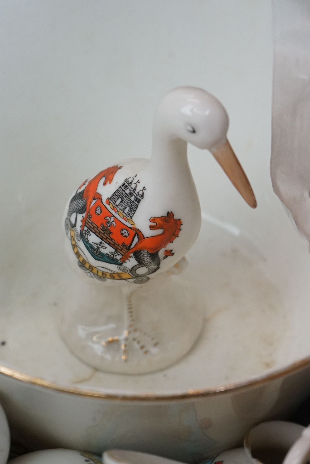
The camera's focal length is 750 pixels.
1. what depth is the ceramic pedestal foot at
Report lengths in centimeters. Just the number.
26.3
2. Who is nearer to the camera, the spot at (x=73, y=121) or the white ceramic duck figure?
white ceramic duck figure
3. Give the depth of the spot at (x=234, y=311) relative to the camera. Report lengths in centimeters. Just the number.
28.6
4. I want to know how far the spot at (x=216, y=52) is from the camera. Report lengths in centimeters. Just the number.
31.1
